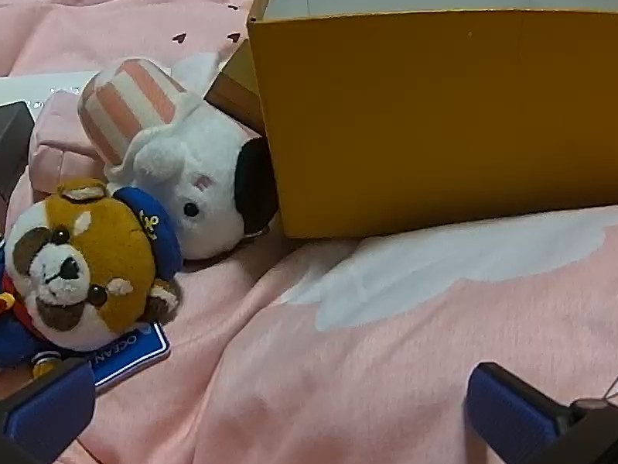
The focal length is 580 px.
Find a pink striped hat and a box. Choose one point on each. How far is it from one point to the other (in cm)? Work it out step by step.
Pink striped hat: pixel (131, 98), depth: about 28.1 cm
Box: pixel (449, 63), depth: about 23.4 cm
Difference across the image: about 14.8 cm
Depth difference = 28.1 - 23.4 = 4.7 cm
Distance = sqrt(difference across the image^2 + depth difference^2) = sqrt(14.8^2 + 4.7^2) = 15.5 cm
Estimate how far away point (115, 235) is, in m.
0.241
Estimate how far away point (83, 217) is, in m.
0.238
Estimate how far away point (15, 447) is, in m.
0.071
